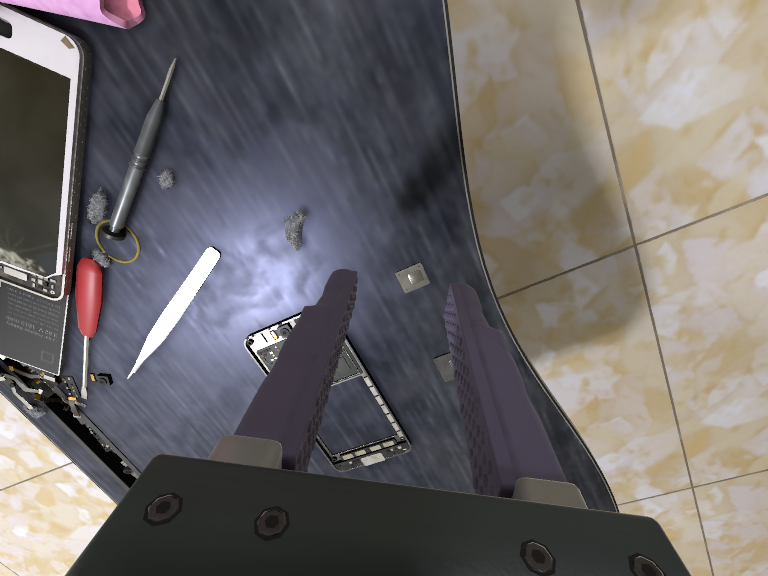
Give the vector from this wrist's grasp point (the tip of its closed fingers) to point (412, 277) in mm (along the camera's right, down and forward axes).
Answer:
(9, -9, 59)

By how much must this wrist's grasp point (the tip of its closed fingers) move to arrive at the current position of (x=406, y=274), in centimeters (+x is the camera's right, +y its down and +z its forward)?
(0.6, -1.1, 5.9)

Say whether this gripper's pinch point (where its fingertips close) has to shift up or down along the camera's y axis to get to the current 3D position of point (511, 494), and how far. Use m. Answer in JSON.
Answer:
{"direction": "down", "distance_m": 0.039}

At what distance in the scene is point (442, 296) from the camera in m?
0.233

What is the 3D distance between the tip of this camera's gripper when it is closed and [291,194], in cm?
9.3

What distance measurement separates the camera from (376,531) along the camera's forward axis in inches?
2.06

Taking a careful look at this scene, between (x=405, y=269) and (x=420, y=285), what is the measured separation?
14 millimetres

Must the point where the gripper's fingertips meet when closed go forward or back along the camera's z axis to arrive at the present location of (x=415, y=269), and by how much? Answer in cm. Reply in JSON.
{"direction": "forward", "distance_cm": 5.7}

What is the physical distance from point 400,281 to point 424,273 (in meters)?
0.015

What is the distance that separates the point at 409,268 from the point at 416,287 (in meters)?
0.013

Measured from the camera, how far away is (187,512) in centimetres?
5.2

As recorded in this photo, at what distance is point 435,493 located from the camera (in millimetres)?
59

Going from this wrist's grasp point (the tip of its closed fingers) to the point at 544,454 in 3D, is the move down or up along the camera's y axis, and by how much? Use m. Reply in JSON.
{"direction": "down", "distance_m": 0.034}

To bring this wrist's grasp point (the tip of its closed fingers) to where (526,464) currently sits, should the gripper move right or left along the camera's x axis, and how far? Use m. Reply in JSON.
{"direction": "right", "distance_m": 0.022}

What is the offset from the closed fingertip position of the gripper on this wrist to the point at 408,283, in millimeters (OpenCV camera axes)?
(7, -5, 61)

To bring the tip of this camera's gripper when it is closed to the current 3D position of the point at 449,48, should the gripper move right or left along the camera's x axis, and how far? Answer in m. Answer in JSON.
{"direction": "right", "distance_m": 0.023}

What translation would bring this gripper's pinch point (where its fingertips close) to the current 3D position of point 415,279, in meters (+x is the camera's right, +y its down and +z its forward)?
(0.011, -0.008, 0.060)

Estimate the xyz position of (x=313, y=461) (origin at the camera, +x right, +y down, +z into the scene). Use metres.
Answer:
(-0.057, 0.140, 0.300)

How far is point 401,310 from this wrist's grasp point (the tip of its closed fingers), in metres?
0.072

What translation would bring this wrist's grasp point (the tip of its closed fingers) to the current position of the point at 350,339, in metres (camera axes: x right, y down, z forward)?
(-0.030, 0.032, 0.082)
